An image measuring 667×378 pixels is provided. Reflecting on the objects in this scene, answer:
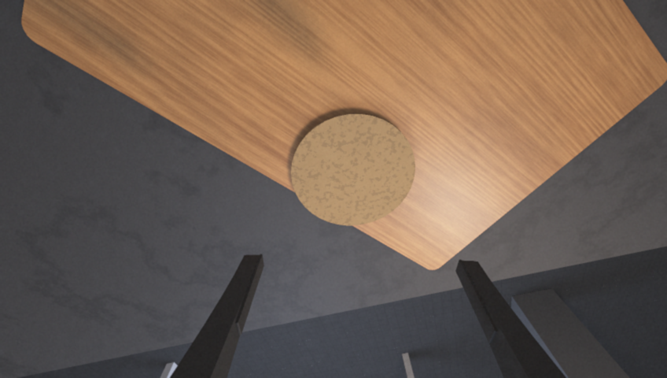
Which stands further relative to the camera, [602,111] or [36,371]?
[36,371]

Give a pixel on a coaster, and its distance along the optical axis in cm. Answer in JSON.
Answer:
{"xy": [352, 168], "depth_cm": 19.9}

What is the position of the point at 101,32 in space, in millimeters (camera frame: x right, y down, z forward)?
(-130, -88, 157)

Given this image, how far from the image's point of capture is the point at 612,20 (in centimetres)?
16.0

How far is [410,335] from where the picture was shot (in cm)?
142.2

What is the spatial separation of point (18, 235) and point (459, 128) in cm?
35.2

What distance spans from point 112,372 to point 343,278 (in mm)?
1986

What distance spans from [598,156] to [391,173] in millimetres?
152

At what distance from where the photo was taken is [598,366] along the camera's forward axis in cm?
98.9

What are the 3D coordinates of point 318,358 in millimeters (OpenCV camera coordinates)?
(-83, 915, 1508)

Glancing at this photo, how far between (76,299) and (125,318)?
0.046 m

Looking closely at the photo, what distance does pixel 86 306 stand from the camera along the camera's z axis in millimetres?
271

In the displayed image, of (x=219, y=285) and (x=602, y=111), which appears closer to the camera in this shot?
(x=602, y=111)

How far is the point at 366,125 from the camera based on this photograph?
0.183m

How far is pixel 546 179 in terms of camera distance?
0.695 feet

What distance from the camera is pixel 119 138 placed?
18.8 centimetres

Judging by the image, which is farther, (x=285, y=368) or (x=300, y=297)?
(x=285, y=368)

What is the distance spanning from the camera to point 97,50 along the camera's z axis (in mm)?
161
